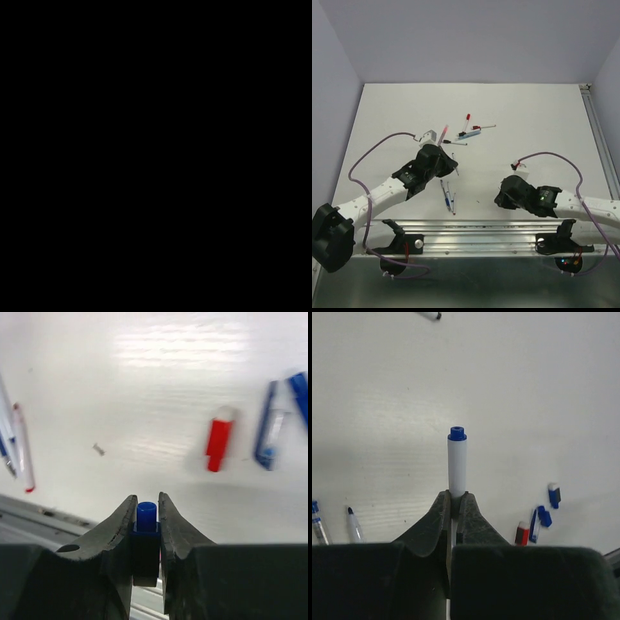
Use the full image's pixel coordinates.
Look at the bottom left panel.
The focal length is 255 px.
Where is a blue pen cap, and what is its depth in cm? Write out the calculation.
Location: (145, 516)
Endpoints: (146, 531), (146, 501)
Apparent span = 531 − 501 = 30 px
Physical span ≈ 1.3 cm
Distance = focal length × physical span ÷ apparent span = 255 × 1.3 ÷ 30 = 11.1 cm
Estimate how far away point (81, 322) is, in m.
0.182
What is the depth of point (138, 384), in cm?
17.7
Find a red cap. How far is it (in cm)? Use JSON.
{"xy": [218, 443], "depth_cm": 15.3}
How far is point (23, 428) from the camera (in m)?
0.241
